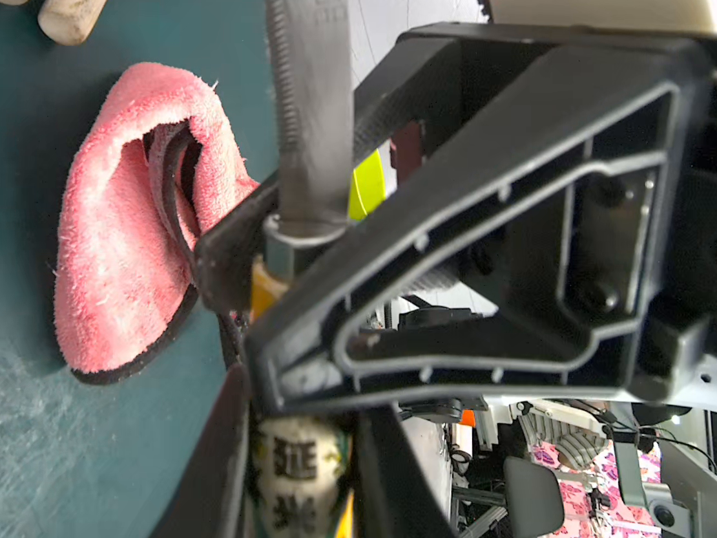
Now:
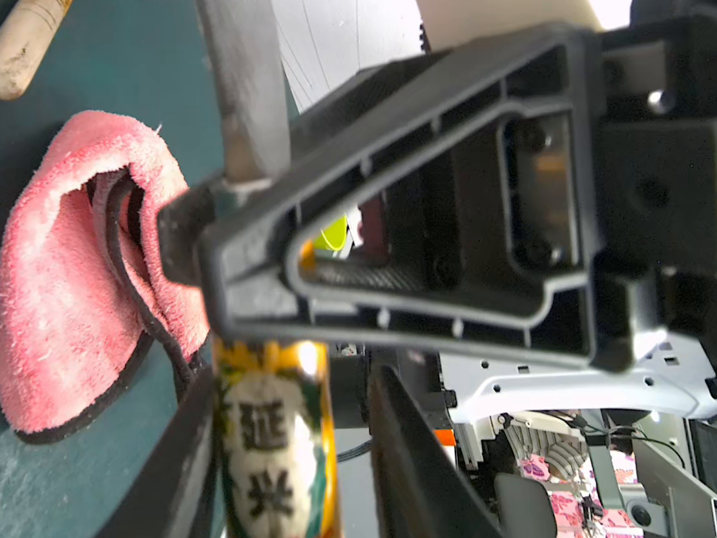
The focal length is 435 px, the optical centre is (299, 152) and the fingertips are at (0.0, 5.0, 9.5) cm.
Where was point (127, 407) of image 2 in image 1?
[172, 357]
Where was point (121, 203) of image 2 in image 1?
[177, 157]
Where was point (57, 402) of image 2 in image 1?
[113, 346]
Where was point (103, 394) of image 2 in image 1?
[154, 343]
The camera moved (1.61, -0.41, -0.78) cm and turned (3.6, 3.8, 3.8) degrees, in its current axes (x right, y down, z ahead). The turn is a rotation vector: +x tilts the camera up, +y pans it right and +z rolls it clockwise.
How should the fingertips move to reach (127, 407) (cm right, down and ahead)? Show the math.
Same point in image 1: (172, 357)
Lens distortion: small
With the camera's turn undone = (172, 357) rotated by (-3.6, -3.8, -3.8) degrees = (151, 406)
Parallax in x = 151 - 127 = 24 px
Pixels from centre = 151 - 299 = -148 px
Depth = (focal length × move right - pixels from centre × move ahead) / parallax = (435 × 1.61 - (-148) × (-0.78)) / 24 = (700.35 - 115.44) / 24 = 584.91 / 24 = 24.4 cm
Right of the camera ≈ -9.7 cm
Down from the camera ≈ 13.4 cm
From the fingertips = (right, down, depth) - fingertips = (-9.7, 13.4, 24.4) - (0.0, 5.0, 9.5) = (-9.7, 8.4, 14.9) cm
Between the fingers? no
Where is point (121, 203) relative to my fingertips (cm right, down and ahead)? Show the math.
Same point in image 1: (177, 157)
Lens distortion: small
With the camera's turn undone = (177, 157) rotated by (-3.6, -3.8, -3.8) degrees = (146, 194)
Parallax in x = 146 - 121 = 25 px
Pixels from centre = 146 - 299 = -153 px
Depth = (focal length × move right - pixels from centre × move ahead) / parallax = (435 × 1.61 - (-153) × (-0.78)) / 25 = (700.35 - 119.34) / 25 = 581.01 / 25 = 23.2 cm
Right of the camera ≈ -9.5 cm
Down from the camera ≈ 2.5 cm
From the fingertips = (right, down, depth) - fingertips = (-9.5, 2.5, 23.2) - (0.0, 5.0, 9.5) = (-9.5, -2.5, 13.7) cm
Between the fingers? no
